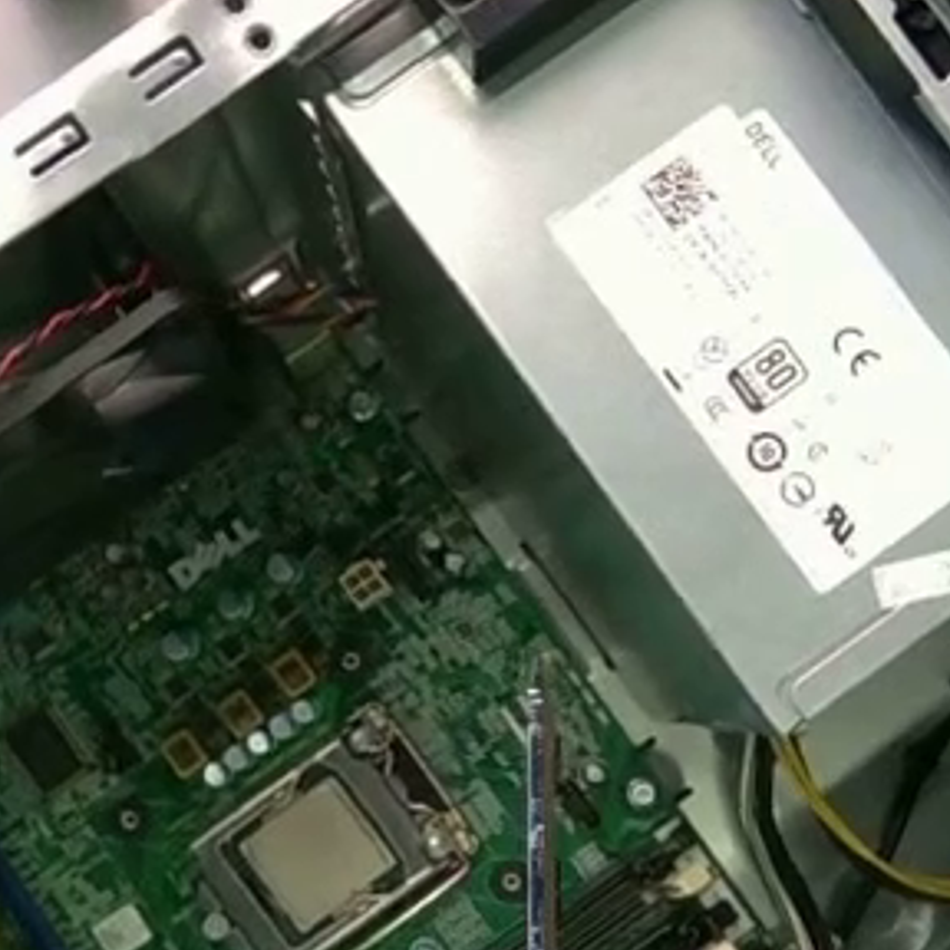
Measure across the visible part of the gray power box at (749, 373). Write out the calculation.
Physical size: about 11.7 cm
Opposite edges: (529, 70), (932, 625)
Apparent size = sqrt((932 - 529)^2 + (625 - 70)^2) = 686 px
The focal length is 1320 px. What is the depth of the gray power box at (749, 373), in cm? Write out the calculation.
Distance from the camera = focal length * physical size / apparent size = 1320 * 11.7 / 686 = 22.5 cm
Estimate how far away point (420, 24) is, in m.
0.222
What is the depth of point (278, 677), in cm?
35.1
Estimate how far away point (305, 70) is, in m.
0.221
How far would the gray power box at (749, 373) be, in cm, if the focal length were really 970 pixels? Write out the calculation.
Distance from the camera = focal length * physical size / apparent size = 970 * 11.7 / 686 = 16.5 cm
